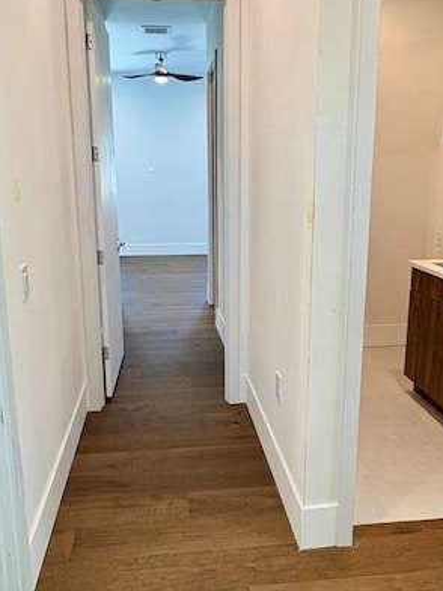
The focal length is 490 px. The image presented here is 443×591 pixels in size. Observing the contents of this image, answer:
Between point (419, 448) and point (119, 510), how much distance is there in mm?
1536

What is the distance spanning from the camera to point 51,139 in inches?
85.0

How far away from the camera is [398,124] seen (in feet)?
12.0

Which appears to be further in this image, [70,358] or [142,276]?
[142,276]

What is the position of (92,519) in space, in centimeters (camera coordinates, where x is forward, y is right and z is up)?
(204, -53, -91)

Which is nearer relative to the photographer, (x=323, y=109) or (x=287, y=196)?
(x=323, y=109)

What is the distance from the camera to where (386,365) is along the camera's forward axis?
3648mm

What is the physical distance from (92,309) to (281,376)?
1.22m

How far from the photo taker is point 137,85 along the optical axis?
278 inches

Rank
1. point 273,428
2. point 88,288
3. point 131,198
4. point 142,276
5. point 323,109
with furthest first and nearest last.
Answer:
point 131,198 → point 142,276 → point 88,288 → point 273,428 → point 323,109

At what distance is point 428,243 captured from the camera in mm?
3878

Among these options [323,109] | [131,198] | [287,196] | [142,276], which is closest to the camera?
[323,109]

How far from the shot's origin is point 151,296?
542cm

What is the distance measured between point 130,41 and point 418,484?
16.1ft

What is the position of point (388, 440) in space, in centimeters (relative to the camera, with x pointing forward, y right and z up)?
(265, 88, -76)

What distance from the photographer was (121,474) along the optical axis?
2330mm

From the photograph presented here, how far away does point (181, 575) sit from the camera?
1.78m

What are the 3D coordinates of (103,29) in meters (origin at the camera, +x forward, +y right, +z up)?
(2.87, -0.72, 1.63)

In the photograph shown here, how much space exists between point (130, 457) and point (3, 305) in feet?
4.29

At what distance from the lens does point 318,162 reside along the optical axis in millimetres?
1572

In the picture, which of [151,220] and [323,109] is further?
[151,220]

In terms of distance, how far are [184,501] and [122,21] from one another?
13.5ft

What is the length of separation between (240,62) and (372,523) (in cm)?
231
